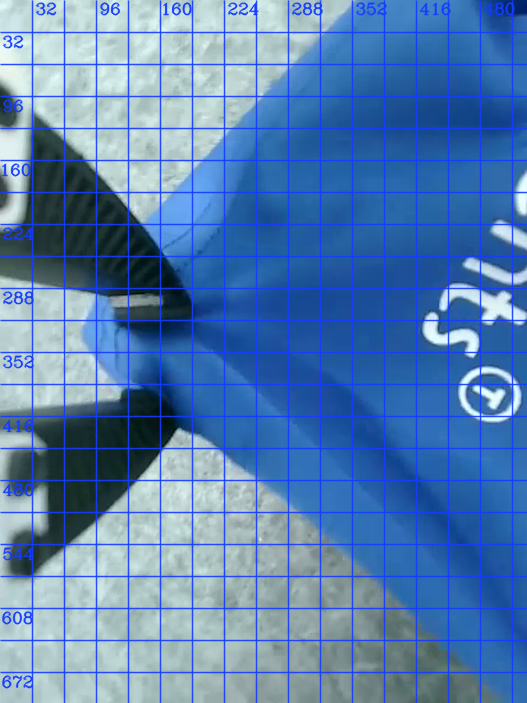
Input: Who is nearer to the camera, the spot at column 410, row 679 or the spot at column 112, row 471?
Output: The spot at column 112, row 471
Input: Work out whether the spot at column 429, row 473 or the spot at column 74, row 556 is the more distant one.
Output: The spot at column 74, row 556
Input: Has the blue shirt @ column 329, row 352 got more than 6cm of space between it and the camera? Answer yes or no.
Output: Yes
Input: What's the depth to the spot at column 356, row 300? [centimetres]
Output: Approx. 13.0cm
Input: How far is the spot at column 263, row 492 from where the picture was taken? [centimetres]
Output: Approx. 15.0cm
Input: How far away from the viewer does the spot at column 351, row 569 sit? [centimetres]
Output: Approx. 13.9cm
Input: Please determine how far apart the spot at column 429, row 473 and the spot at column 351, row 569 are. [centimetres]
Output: Approx. 3.9cm
